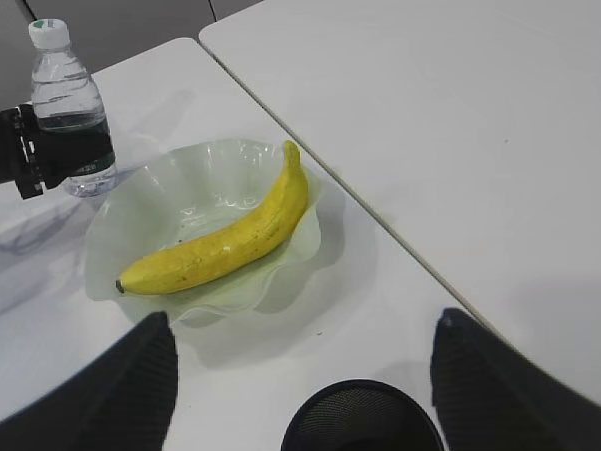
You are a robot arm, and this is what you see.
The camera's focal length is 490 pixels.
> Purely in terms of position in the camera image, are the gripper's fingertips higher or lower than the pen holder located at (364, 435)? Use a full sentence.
In the camera image, the gripper's fingertips appear higher than the pen holder located at (364, 435).
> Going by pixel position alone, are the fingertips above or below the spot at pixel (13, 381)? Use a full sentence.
The fingertips appear above the spot at pixel (13, 381) in the picture.
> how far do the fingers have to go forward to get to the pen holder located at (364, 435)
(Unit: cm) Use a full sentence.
Counting only the direction the gripper points, the pen holder located at (364, 435) is ahead of the jaw tips by 13.2 centimetres.
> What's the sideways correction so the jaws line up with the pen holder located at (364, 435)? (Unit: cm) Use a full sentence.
To line the gripper up with the pen holder located at (364, 435), it needs to move 4.3 centimetres to the right.
